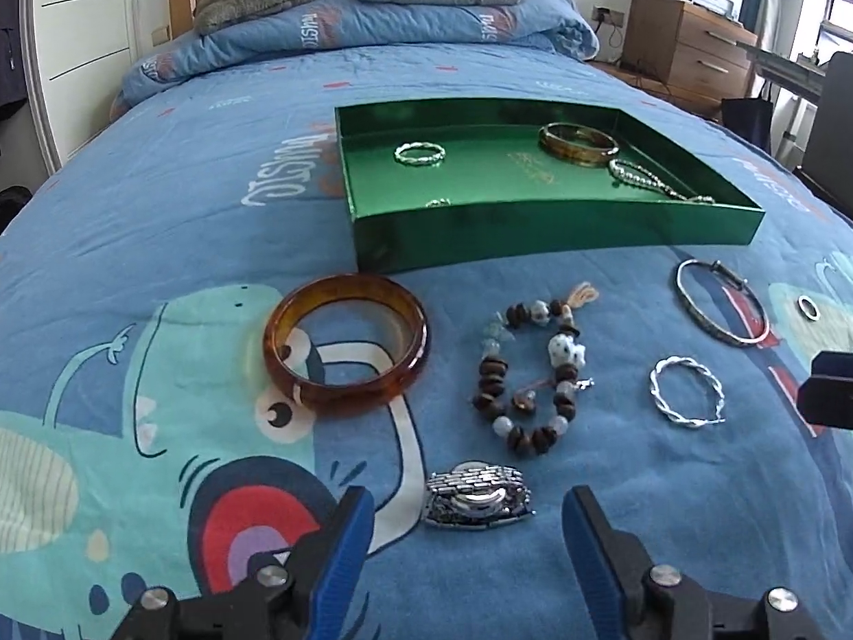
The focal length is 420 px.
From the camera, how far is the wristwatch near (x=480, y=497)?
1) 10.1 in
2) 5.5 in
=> 2
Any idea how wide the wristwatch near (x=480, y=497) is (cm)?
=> 2.2 cm
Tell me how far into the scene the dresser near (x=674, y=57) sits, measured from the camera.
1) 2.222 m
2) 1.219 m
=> 2
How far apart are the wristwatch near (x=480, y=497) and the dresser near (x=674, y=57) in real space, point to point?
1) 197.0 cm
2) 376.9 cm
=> 1
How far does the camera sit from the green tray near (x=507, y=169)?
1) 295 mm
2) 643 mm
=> 1
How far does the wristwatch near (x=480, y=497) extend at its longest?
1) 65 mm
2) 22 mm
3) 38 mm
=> 3
